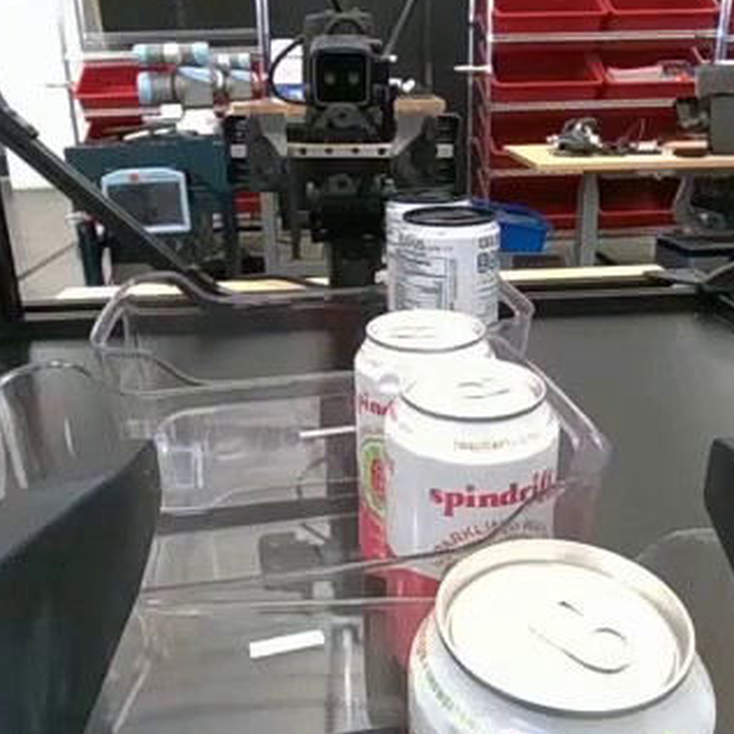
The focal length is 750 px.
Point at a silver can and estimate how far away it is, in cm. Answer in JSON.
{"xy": [554, 663], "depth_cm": 15.6}
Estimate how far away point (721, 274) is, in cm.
78.3
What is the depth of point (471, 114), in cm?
289.4
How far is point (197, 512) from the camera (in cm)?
43.1
